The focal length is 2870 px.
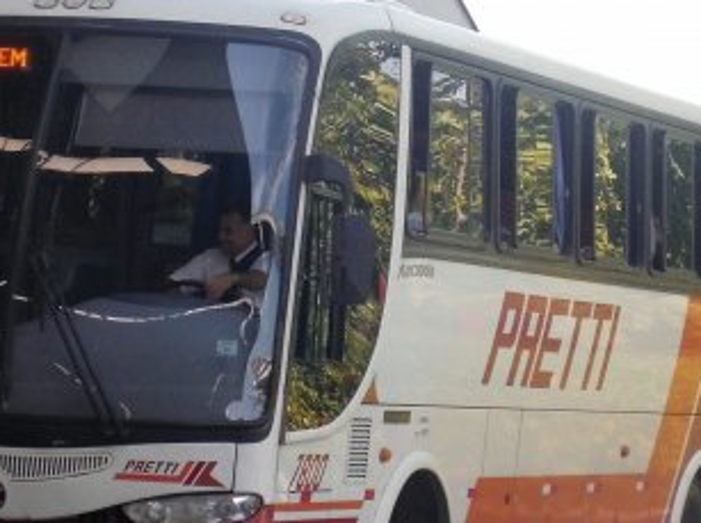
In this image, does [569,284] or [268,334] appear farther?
[569,284]

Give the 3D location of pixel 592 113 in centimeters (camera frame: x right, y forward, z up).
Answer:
(141, 1666, 86)

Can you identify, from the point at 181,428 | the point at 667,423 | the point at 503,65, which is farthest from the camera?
the point at 667,423

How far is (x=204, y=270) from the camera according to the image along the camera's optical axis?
12415 mm

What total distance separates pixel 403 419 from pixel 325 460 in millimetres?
1102

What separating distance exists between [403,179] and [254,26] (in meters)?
1.37

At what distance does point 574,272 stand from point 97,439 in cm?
471

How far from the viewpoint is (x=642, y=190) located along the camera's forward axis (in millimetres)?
17404

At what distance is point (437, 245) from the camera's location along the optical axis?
46.7 feet

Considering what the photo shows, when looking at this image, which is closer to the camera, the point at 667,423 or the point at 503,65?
the point at 503,65

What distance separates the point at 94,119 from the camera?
12652mm

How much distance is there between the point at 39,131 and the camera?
12.6 metres

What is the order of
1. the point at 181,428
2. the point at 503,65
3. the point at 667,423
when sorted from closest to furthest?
the point at 181,428 → the point at 503,65 → the point at 667,423

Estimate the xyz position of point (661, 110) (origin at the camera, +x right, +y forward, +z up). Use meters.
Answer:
(1.93, 17.82, 0.94)

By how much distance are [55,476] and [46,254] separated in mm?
963

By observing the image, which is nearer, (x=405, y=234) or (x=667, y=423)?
(x=405, y=234)

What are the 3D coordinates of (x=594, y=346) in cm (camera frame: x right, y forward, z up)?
(142, 1665, -49)

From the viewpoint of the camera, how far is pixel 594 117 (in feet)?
54.8

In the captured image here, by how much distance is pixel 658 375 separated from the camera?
1776 centimetres

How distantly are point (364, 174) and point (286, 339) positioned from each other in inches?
48.3

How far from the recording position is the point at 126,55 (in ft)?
41.8

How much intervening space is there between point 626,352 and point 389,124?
13.0 feet

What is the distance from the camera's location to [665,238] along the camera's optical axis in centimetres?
1776
